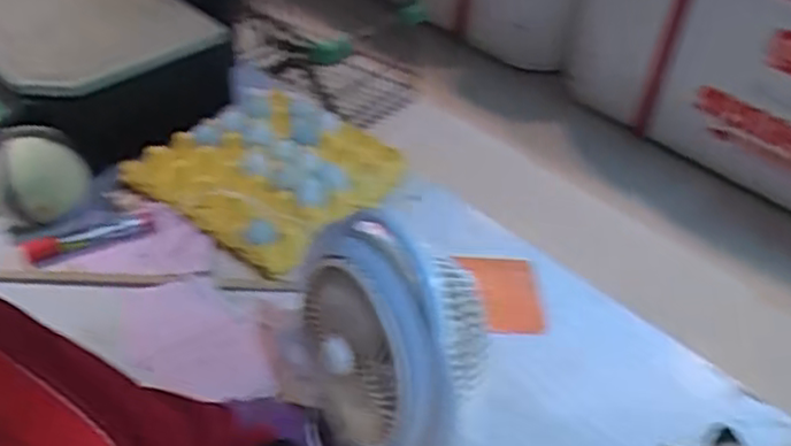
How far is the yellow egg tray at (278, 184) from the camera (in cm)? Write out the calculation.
Edges: (119, 174), (402, 158)
Actual span: about 40.0 cm
Span in pixels = sqrt((402 - 119)^2 + (174 - 158)^2) = 283 px
Focal length: about 780 px
Depth = focal length * actual span / span in pixels = 780 * 40.0 / 283 = 110.2 cm
